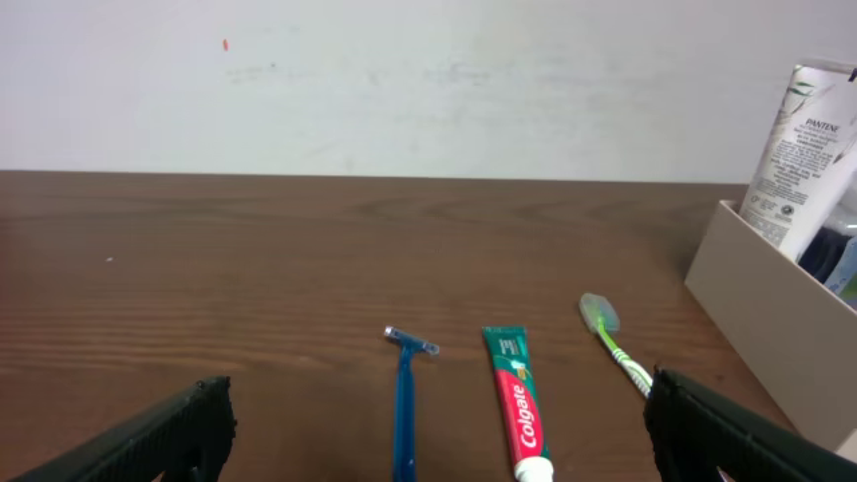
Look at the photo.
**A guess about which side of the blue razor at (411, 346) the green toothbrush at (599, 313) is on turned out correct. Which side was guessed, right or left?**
right

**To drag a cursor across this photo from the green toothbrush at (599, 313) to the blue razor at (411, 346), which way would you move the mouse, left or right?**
left

